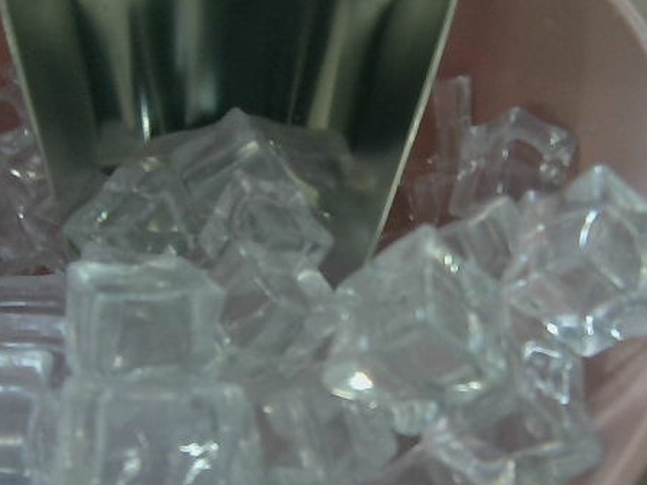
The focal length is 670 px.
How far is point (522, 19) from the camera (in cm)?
18.0
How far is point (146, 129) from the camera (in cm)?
18.7
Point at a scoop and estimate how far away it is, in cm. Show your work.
Position in the image: (149, 25)
Opposite edges: (26, 98), (426, 98)
Apparent span = 426 - 26 = 400 px
Actual span ≈ 9.9 cm
Depth = focal length · actual span / apparent span = 670 · 9.9 / 400 = 16.6 cm
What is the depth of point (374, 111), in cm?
17.9
